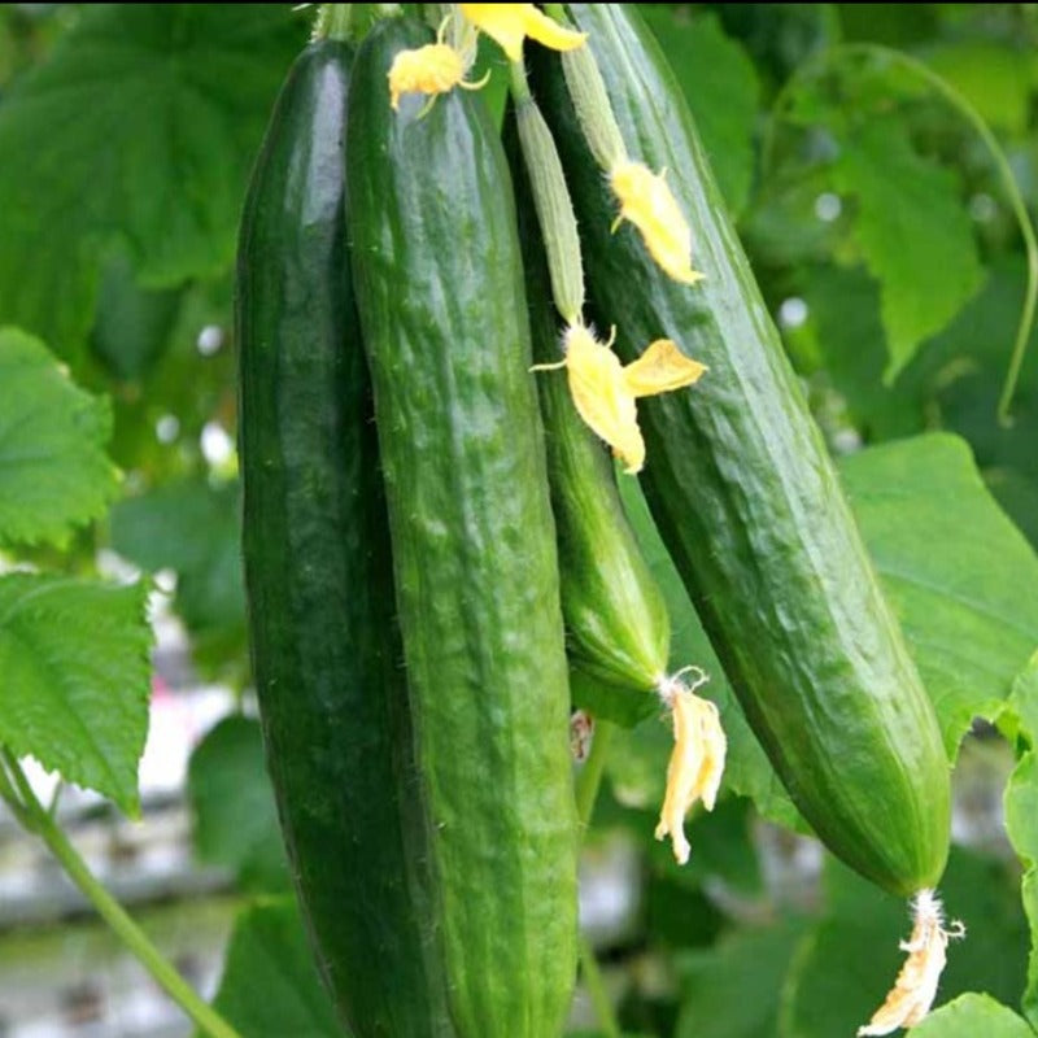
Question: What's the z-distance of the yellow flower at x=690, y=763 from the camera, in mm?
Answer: 788 mm

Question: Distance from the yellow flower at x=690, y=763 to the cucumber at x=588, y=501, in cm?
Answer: 8.5 cm

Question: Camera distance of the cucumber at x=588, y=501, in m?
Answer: 0.819 m

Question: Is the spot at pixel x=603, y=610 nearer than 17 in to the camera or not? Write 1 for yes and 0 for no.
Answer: 0

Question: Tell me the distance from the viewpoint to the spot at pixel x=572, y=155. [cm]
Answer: 83.6 cm

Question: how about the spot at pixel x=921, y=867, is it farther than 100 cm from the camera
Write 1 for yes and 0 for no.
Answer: 0

